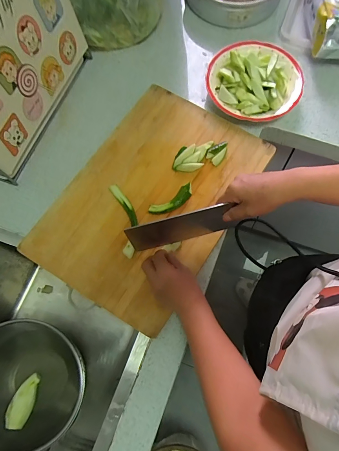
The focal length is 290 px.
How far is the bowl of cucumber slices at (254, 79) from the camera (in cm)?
62.0
